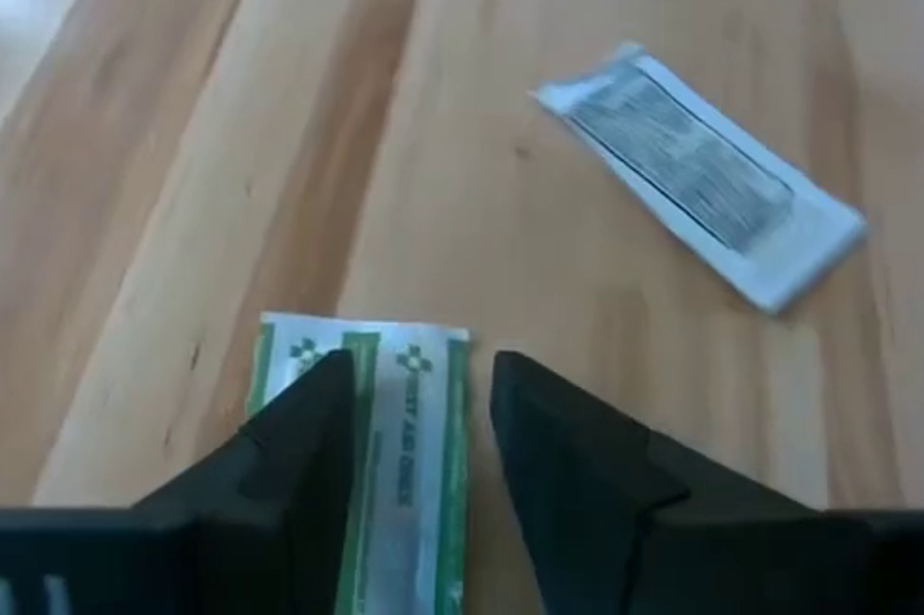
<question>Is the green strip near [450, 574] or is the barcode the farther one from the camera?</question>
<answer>barcode</answer>
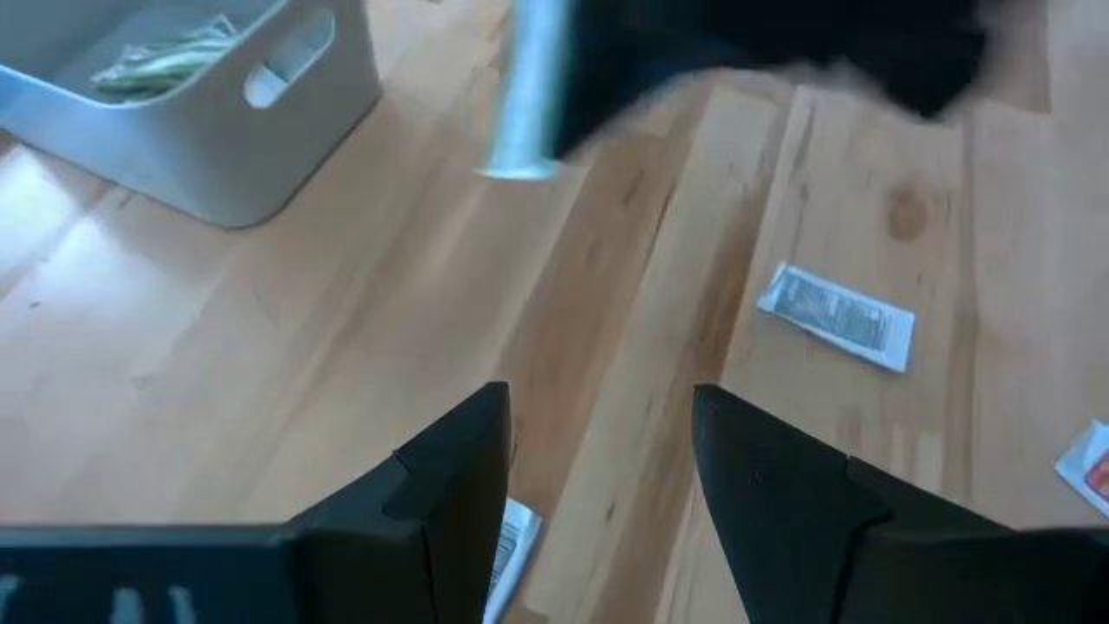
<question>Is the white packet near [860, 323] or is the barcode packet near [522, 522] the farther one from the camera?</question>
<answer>white packet</answer>
